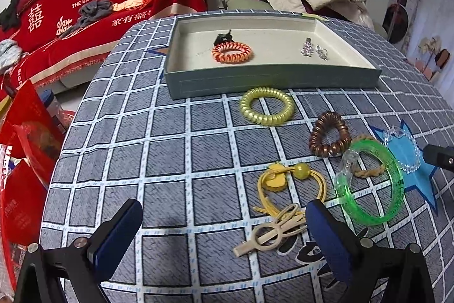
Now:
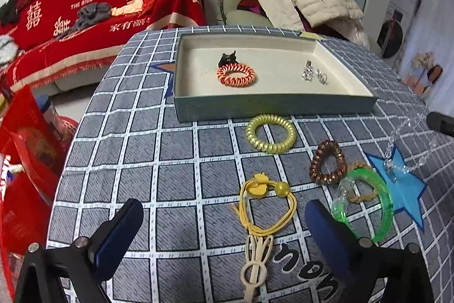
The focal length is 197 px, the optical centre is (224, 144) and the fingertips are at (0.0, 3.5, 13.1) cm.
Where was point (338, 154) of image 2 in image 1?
[341, 126]
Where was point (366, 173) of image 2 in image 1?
[373, 145]
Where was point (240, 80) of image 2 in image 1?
[235, 56]
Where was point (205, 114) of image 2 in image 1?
[199, 90]
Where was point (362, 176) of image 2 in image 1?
[369, 148]
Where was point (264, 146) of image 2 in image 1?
[259, 117]
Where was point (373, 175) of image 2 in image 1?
[380, 148]
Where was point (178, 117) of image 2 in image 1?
[171, 95]
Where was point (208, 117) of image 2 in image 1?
[201, 92]
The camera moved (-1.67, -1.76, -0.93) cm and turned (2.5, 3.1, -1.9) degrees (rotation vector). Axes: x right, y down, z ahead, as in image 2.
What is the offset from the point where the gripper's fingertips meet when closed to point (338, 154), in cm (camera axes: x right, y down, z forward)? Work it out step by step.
Same point in image 1: (341, 126)
Lens distortion: too large to triangulate
Depth ≈ 18.9 cm
Right of the camera ≈ 12.5 cm
Down from the camera ≈ 1.1 cm
Offset = (right, down, depth) - fingertips = (12.5, 1.1, 18.9) - (0.0, 3.5, 13.1) = (12.5, -2.4, 5.8) cm
Would closing now pinch that exact spot? no
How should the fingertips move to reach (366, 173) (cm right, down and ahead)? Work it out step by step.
Same point in image 1: (373, 145)
Lens distortion: too large to triangulate
Depth ≈ 15.9 cm
Right of the camera ≈ 14.4 cm
Down from the camera ≈ 3.0 cm
Offset = (right, down, depth) - fingertips = (14.4, 3.0, 15.9) - (0.0, 3.5, 13.1) = (14.4, -0.5, 2.8) cm
Would closing now pinch that exact spot? no
